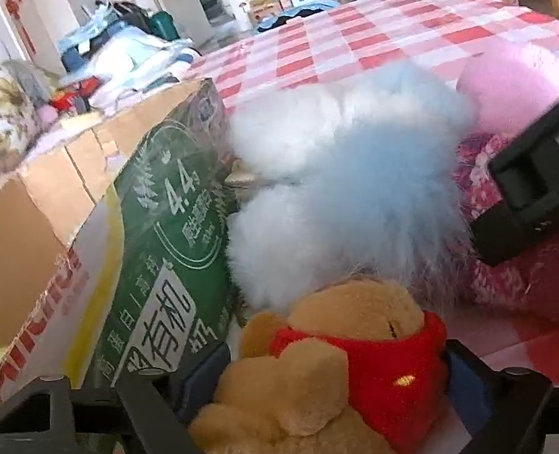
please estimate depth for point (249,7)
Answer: Roughly 384 cm
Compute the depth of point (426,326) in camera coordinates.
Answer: Roughly 13 cm
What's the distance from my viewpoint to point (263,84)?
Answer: Roughly 64 cm
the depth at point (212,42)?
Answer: Roughly 426 cm
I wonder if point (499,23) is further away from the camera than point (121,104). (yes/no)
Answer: No
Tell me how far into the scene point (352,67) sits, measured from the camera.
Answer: Roughly 56 cm
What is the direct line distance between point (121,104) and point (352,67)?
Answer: Roughly 104 cm
